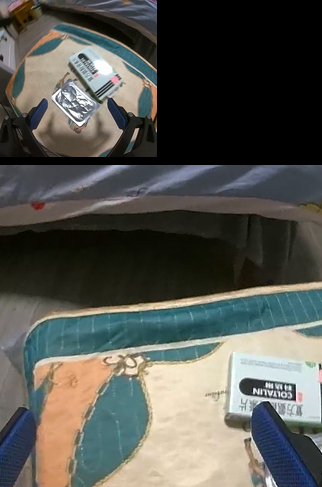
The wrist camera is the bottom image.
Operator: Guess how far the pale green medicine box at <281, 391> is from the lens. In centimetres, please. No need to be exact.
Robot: Close to 28 centimetres.
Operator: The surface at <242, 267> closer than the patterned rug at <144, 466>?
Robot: No
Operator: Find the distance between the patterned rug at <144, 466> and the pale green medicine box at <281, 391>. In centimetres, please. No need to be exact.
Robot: It comes to 16 centimetres.
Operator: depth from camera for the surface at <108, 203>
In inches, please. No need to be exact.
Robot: The surface at <108, 203> sits about 19 inches away.
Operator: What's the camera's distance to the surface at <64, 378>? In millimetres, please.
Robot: Somewhere near 293 millimetres.
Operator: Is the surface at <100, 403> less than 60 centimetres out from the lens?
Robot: Yes
